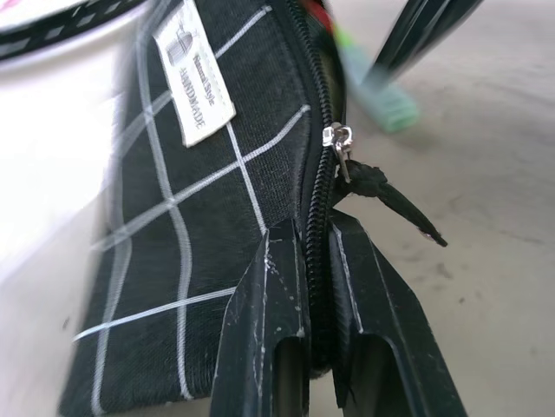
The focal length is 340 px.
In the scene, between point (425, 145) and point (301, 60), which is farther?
point (425, 145)

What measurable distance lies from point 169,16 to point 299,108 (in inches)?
4.24

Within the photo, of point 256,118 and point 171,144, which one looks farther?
point 171,144

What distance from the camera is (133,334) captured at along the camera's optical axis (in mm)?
124

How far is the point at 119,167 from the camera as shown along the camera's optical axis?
0.182 meters

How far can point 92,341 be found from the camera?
5.18 inches

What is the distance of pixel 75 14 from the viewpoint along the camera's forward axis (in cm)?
27.2

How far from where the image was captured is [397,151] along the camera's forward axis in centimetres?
18.4

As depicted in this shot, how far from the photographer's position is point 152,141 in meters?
0.164

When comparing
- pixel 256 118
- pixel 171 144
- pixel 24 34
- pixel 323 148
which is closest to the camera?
pixel 323 148

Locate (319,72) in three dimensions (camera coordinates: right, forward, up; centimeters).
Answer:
(1.2, 9.8, 4.0)

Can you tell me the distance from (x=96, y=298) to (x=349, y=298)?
0.410 ft

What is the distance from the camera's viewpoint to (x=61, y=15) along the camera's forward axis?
26.6cm

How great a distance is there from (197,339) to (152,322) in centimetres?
2.6

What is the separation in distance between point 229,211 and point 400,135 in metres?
0.119

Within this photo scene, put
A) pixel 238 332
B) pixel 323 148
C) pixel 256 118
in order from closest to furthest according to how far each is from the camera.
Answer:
pixel 238 332 → pixel 323 148 → pixel 256 118

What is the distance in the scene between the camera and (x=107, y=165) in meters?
0.188

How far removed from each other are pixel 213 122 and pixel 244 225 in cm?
4.6

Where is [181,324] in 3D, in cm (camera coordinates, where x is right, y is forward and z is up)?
(-3.1, 11.1, -3.8)

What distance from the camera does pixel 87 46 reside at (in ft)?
0.902

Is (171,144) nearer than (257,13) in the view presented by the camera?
No

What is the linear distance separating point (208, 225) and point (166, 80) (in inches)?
3.21

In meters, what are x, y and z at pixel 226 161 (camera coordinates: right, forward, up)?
(-0.018, 0.123, 0.017)
